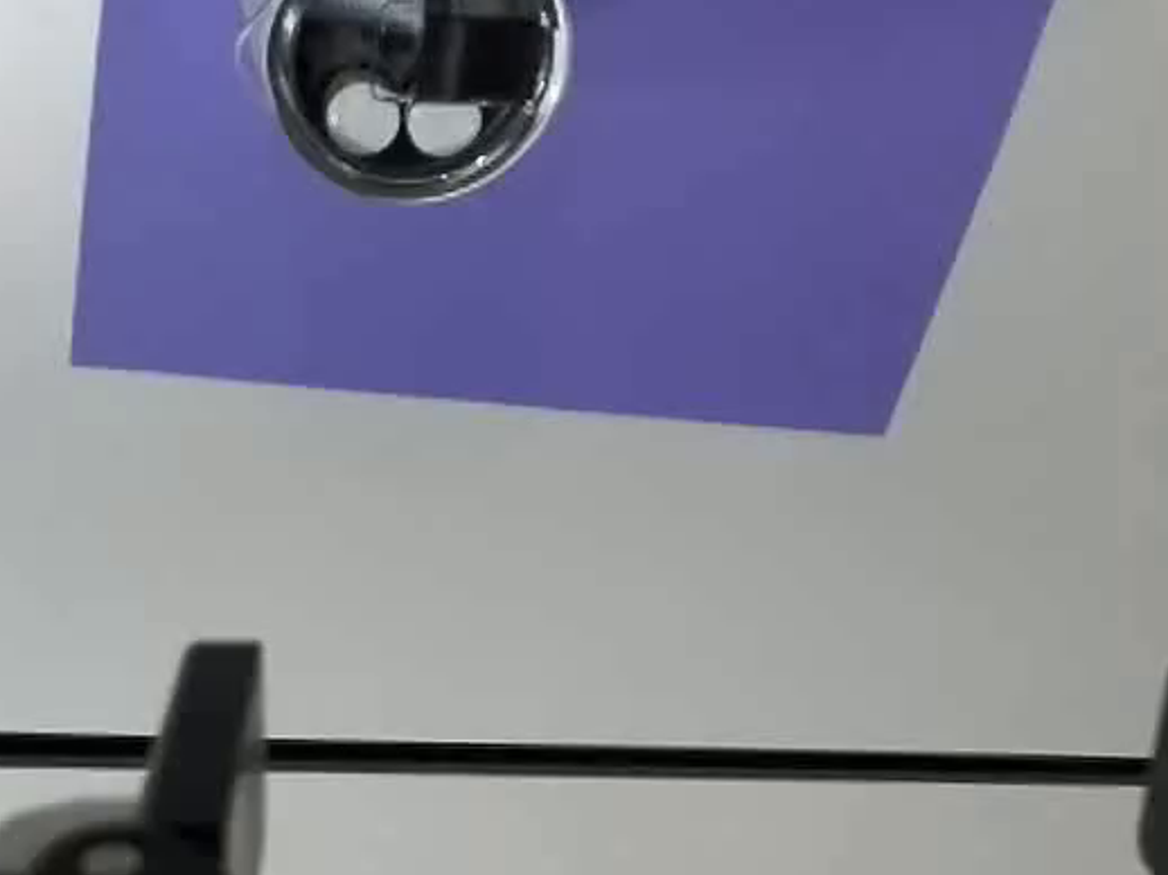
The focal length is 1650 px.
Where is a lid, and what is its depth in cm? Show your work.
Position in the image: (422, 21)
Opposite edges: (276, 101), (561, 6)
Apparent size = √((561 − 276)² + (101 − 6)²) = 300 px
Physical size ≈ 8.2 cm
Distance from the camera = focal length × physical size / apparent size = 1650 × 8.2 / 300 = 45.1 cm
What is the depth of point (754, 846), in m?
0.807
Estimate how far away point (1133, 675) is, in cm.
78.5
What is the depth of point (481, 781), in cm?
75.1
